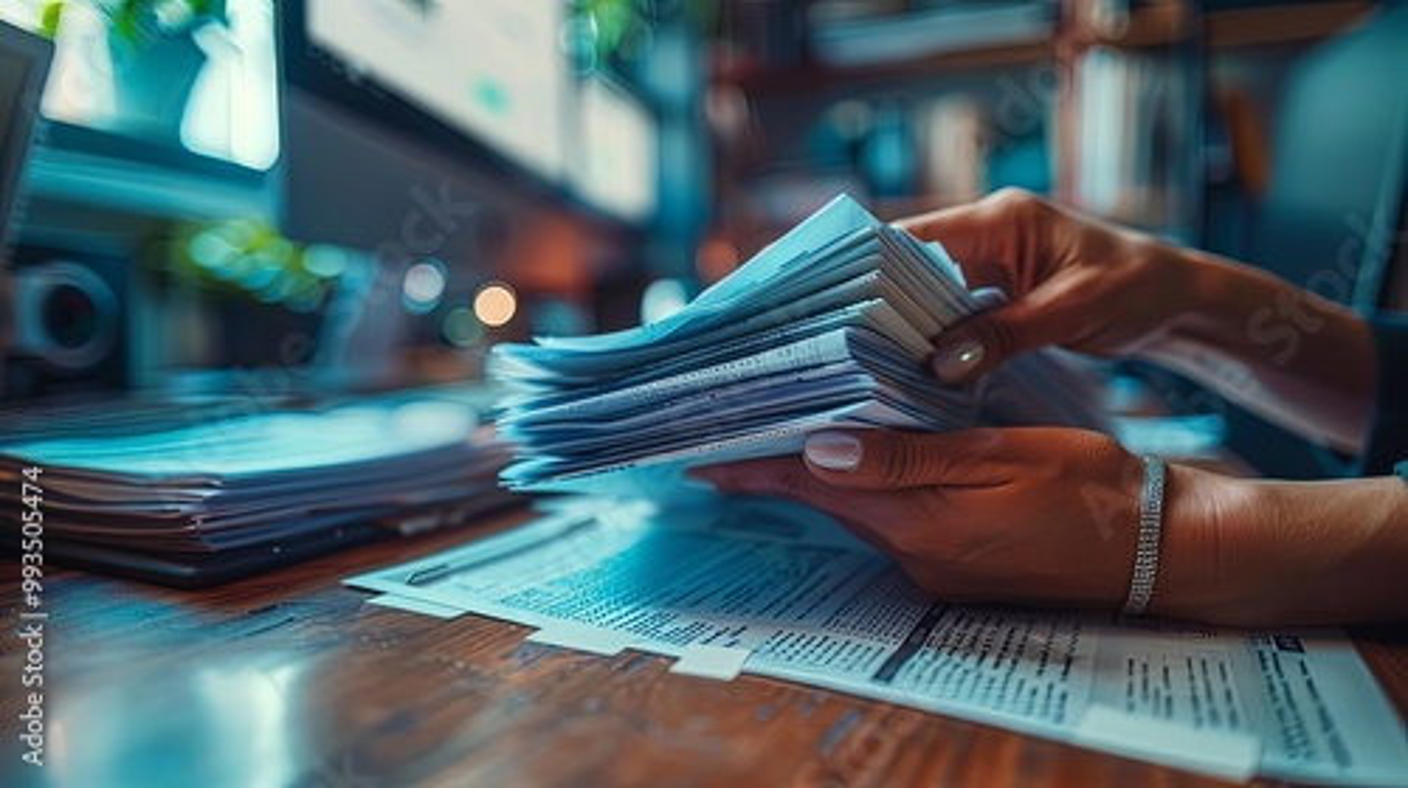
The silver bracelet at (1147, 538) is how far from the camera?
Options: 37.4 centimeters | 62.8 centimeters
37.4 centimeters
